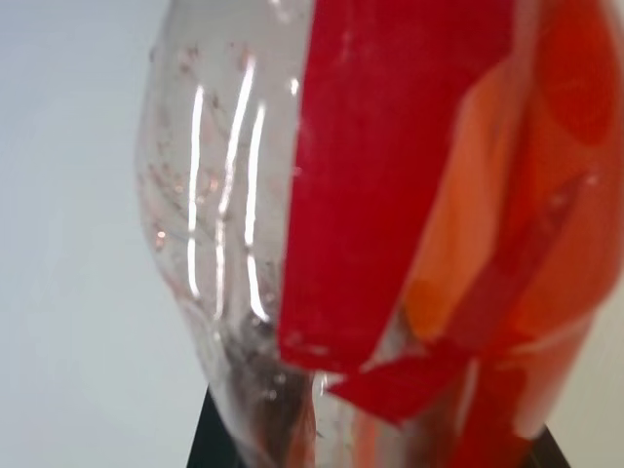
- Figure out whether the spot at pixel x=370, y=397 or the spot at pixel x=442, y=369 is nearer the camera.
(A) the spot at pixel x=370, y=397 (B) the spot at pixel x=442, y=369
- A
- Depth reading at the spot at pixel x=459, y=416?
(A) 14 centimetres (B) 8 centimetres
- B
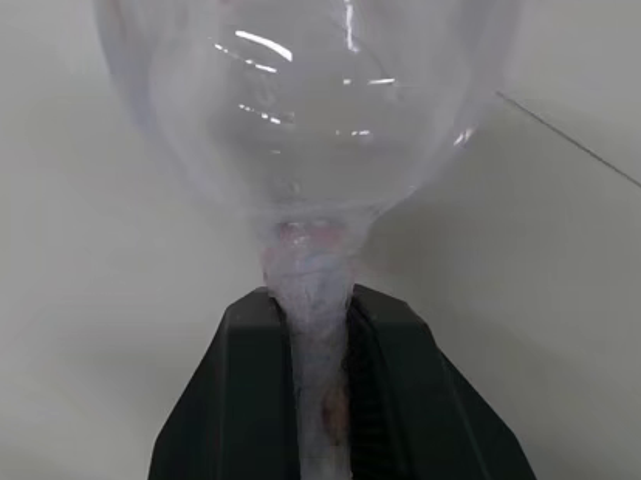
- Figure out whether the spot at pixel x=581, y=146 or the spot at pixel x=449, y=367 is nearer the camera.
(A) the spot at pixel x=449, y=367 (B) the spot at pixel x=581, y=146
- A
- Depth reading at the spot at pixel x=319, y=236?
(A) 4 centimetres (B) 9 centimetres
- B
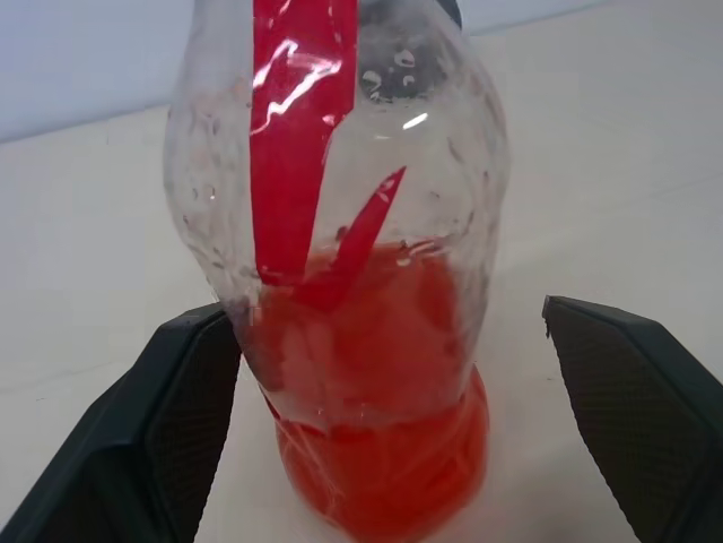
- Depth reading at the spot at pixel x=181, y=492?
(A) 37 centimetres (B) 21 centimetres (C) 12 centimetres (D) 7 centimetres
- D
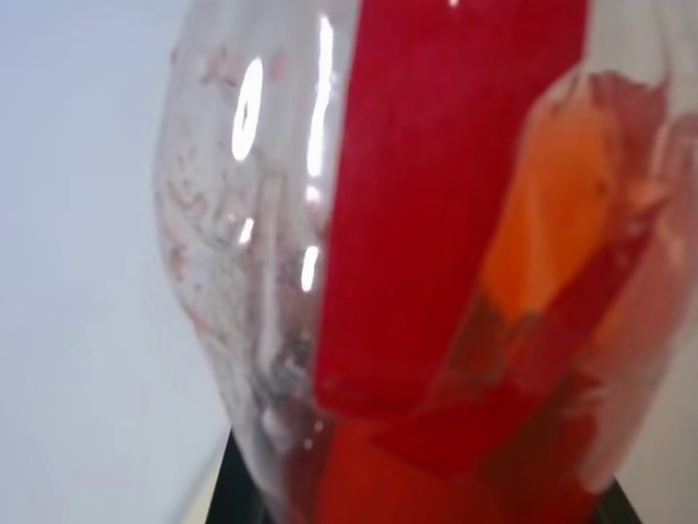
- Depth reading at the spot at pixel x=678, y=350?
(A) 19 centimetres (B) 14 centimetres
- A
